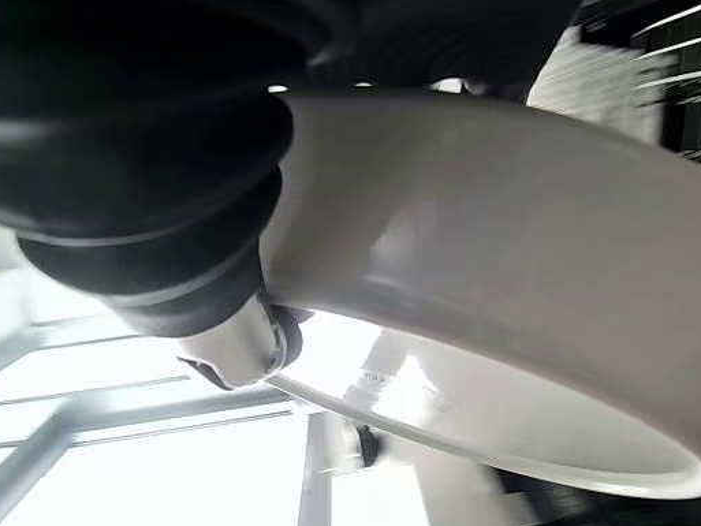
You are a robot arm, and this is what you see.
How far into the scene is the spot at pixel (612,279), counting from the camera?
7.6 cm
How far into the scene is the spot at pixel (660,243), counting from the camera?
7.5 cm
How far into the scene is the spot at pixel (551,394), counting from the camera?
19.3 cm
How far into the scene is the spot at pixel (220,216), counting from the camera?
6.1 cm
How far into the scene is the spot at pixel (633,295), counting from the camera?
7.7 cm
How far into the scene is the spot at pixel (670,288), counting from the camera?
7.7 cm
